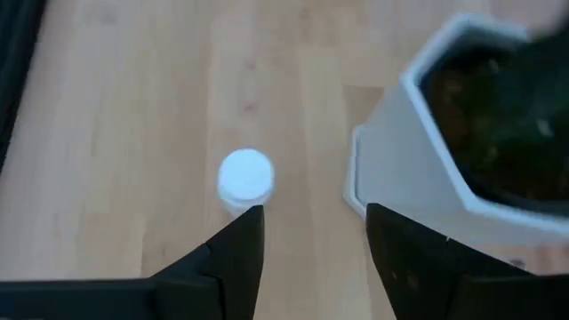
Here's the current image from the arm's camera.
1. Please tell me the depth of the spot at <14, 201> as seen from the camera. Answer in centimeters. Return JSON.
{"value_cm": 22.3}
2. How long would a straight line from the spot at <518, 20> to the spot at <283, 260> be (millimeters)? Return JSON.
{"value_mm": 464}
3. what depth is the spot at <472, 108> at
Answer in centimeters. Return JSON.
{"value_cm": 16.4}
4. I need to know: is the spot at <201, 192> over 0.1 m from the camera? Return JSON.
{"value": true}
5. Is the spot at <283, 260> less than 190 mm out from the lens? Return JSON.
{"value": false}
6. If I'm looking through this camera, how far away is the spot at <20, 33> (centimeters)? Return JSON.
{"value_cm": 25.4}
